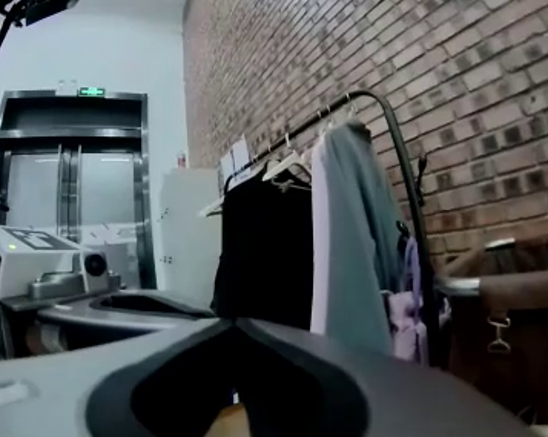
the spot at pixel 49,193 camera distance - 1.906 meters
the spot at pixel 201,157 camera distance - 2.300 meters
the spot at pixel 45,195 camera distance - 1.878 meters
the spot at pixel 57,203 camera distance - 1.945 meters
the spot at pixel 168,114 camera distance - 2.604 meters
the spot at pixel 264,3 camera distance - 1.205 meters
